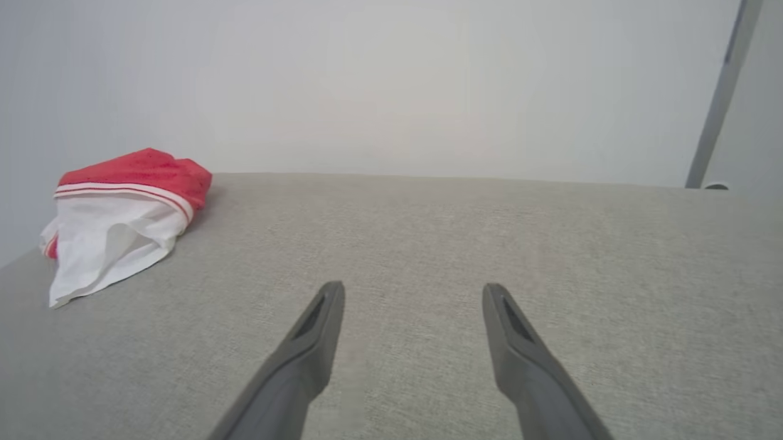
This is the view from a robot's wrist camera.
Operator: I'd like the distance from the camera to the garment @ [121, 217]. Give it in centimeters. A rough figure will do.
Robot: 36 centimeters or so.
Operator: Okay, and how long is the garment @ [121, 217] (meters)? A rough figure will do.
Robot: 0.21 meters end to end.
